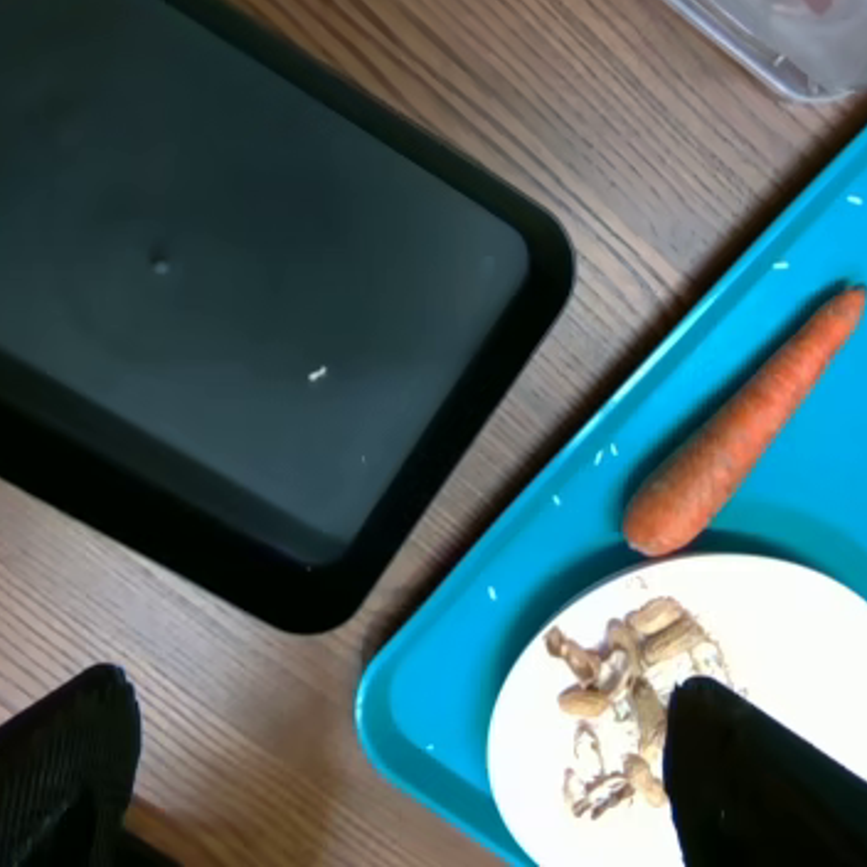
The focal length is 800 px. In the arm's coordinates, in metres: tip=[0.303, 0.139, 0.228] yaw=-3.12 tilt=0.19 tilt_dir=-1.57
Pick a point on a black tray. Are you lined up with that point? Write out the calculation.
Black tray: pixel (70, 222)
Going straight down, the gripper lands at: (400, 356)
Offset right in the picture ≈ -0.127 m
Offset up in the picture ≈ 0.051 m
Picture right, in the arm's axes = (cos(yaw), sin(yaw)) = (cos(-3.12), sin(-3.12)) = (-1.000, -0.022)
Picture up, in the arm's axes = (-sin(yaw), cos(yaw)) = (0.022, -1.000)
Move = offset right × picture right + offset up × picture up = -0.127 × (-1.000, -0.022) + 0.051 × (0.022, -1.000) = (0.128, -0.048) m
Goal = tip + move = (0.303, 0.139) + (0.128, -0.048) = (0.431, 0.091) m
Length of the move = √(0.128² + (-0.048)²) = 0.137 m
Lined up (within 0.02 m)? 0.137 ≥ 0.02, so no
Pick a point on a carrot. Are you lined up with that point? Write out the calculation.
Carrot: pixel (688, 488)
Going straight down, the gripper lands at: (400, 356)
Offset right in the picture ≈ 0.111 m
Offset up in the picture ≈ -0.046 m
Picture right, in the arm's axes = (cos(yaw), sin(yaw)) = (cos(-3.12), sin(-3.12)) = (-1.000, -0.022)
Picture up, in the arm's axes = (-sin(yaw), cos(yaw)) = (0.022, -1.000)
Move = offset right × picture right + offset up × picture up = 0.111 × (-1.000, -0.022) + (-0.046) × (0.022, -1.000) = (-0.112, 0.044) m
Goal = tip + move = (0.303, 0.139) + (-0.112, 0.044) = (0.191, 0.183) m
Length of the move = √((-0.112)² + 0.044²) = 0.120 m
Lined up (within 0.02 m)? 0.120 ≥ 0.02, so no
